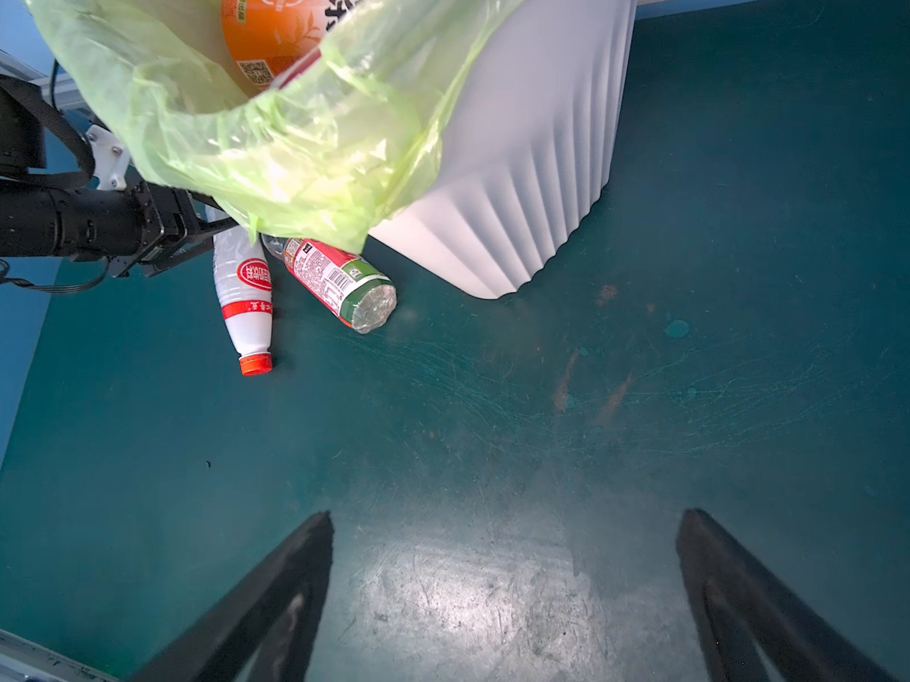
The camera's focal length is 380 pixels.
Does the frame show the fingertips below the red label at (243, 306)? Yes.
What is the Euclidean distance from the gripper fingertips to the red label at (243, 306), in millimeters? Around 443 mm, I'd say.
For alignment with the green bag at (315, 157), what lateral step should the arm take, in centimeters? My estimate is 4.9 cm to the left.
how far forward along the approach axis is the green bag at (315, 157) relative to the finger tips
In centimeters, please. Something like 5.1 cm.
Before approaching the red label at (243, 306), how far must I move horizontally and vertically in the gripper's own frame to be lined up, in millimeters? Go 282 mm to the left and 100 mm down.
